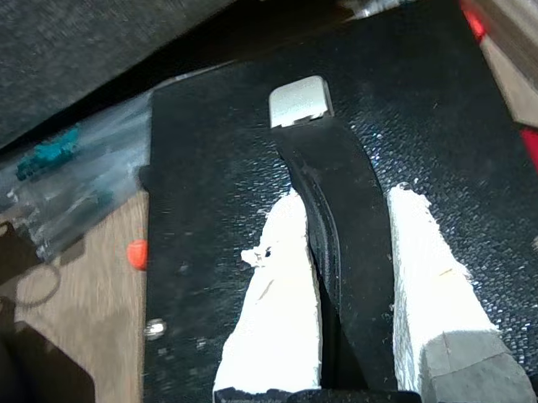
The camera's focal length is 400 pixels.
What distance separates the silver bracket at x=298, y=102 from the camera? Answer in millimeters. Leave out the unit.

140

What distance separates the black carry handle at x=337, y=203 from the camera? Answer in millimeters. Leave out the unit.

117

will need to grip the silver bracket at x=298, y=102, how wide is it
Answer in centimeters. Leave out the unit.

2.2

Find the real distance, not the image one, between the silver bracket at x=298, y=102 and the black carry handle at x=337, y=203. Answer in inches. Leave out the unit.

1.8

